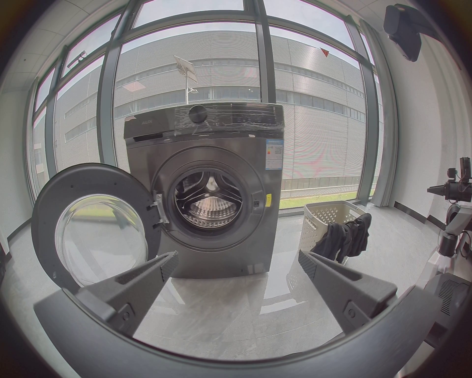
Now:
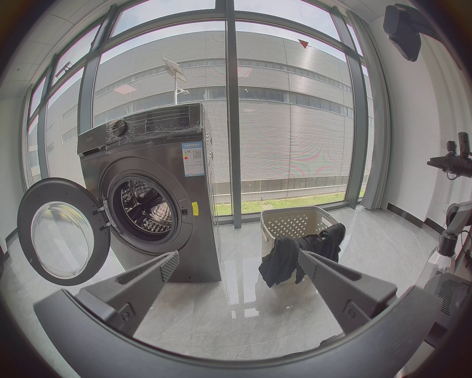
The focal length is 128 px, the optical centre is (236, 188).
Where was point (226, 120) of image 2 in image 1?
hidden
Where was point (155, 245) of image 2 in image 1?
[213, 240]
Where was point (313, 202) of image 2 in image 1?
[330, 199]
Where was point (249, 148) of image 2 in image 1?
hidden
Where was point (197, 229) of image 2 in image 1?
[264, 220]
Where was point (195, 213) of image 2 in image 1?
[267, 205]
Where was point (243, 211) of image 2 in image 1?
hidden
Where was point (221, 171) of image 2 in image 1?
hidden
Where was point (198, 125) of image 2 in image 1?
[282, 124]
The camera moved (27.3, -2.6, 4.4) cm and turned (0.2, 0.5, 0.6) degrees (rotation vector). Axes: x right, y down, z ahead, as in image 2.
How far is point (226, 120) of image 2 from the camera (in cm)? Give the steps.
Match in image 1: hidden, so can't triangulate
Depth by eye ≈ 93.0 cm
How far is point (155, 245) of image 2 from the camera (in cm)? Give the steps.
Match in image 1: (213, 240)
Lens distortion: too large to triangulate
Depth by eye ≈ 49.5 cm
